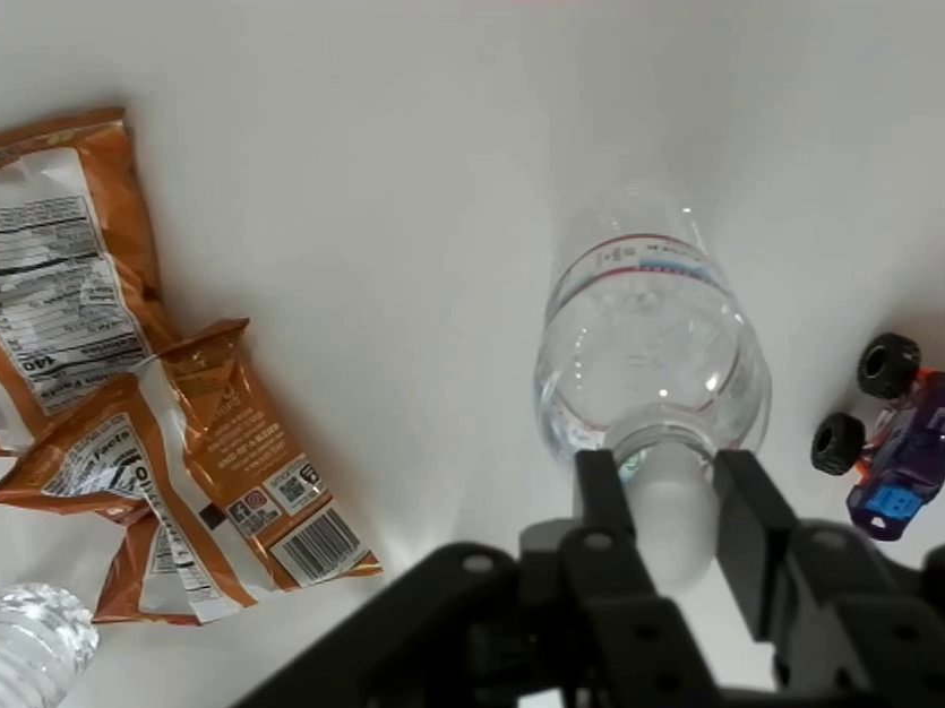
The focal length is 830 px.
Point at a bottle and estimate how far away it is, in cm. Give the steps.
Location: (654, 391)
Opposite edges: (546, 442), (754, 333)
Size in pixels = √((754 - 546)² + (442 - 333)²) = 235 px
True size ≈ 6.0 cm
Distance = focal length × true size / size in pixels = 830 × 6.0 / 235 = 21.2 cm
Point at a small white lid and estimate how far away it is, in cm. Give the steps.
Location: (670, 490)
Opposite edges: (658, 443), (692, 586)
Size in pixels = √((692 - 658)² + (586 - 443)²) = 147 px
True size ≈ 3.0 cm
Distance = focal length × true size / size in pixels = 830 × 3.0 / 147 = 16.9 cm
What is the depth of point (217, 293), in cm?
36.7
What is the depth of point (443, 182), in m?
0.340
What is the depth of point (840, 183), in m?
0.328
